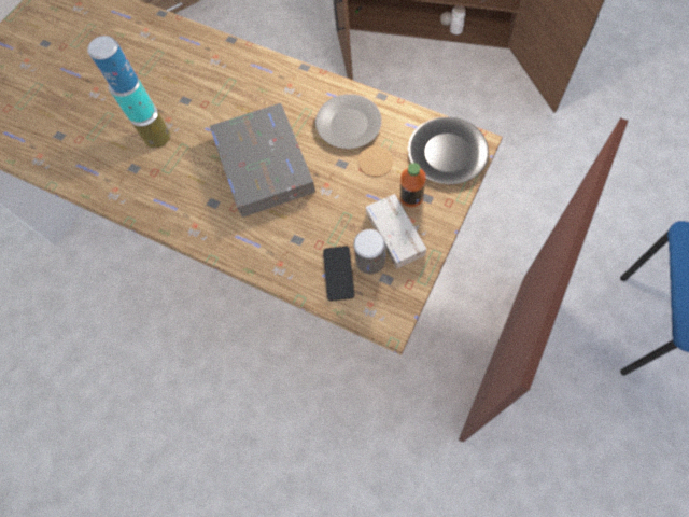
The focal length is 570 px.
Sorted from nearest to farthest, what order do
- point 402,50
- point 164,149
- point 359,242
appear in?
point 359,242 → point 164,149 → point 402,50

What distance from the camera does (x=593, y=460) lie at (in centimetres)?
194.0

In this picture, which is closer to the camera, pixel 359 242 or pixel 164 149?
pixel 359 242

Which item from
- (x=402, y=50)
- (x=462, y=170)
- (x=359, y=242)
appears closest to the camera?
(x=359, y=242)

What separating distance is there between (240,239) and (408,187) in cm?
44.7

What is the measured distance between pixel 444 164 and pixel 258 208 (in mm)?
504

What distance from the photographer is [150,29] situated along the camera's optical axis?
177.1 cm

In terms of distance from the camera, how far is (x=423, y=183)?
54.44 inches

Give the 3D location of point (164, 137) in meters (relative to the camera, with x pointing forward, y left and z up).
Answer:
(1.568, 0.486, 0.328)

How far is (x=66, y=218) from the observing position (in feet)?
7.930

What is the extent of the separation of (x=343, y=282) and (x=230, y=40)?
2.840 feet

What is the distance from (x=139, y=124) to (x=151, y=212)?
22.7 cm

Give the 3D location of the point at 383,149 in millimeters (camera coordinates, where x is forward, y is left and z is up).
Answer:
(1541, -108, 298)

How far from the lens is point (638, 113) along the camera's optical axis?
2.500 m

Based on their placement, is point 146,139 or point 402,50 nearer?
point 146,139

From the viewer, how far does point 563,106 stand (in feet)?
8.341

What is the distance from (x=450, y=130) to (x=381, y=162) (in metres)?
0.214

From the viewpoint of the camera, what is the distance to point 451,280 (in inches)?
88.31

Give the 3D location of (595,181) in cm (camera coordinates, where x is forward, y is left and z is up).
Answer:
(123.9, -56.6, 17.4)

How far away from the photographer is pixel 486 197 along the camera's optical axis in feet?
7.812

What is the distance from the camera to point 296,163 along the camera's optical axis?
1480 millimetres

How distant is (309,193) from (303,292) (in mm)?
274

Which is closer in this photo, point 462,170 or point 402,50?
point 462,170
